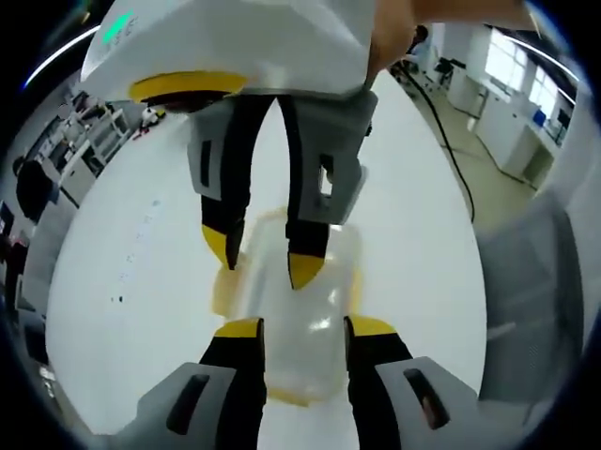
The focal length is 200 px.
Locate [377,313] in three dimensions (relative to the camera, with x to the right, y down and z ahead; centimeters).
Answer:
(8.4, 10.4, 20.8)

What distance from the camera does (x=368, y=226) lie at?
0.271 m

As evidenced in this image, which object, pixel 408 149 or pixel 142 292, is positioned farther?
pixel 408 149

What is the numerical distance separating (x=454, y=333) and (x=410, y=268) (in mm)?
117

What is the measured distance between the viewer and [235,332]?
8.3 cm

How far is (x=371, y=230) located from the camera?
0.268 m

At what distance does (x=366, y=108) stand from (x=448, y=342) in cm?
27.5

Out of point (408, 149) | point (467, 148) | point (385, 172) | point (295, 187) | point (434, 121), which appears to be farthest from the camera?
point (434, 121)

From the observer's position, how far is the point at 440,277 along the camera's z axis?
0.728 feet

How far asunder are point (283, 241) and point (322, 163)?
0.630 feet

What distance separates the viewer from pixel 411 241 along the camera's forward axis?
0.254 meters

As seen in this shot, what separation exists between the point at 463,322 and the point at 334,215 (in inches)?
10.17

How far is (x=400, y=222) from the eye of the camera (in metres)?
0.271

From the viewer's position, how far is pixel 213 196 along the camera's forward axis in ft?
0.353

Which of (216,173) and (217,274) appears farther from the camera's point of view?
(217,274)

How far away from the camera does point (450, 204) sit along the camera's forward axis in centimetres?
28.3

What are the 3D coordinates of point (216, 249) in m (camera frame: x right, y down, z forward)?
(-0.065, 0.017, 0.135)
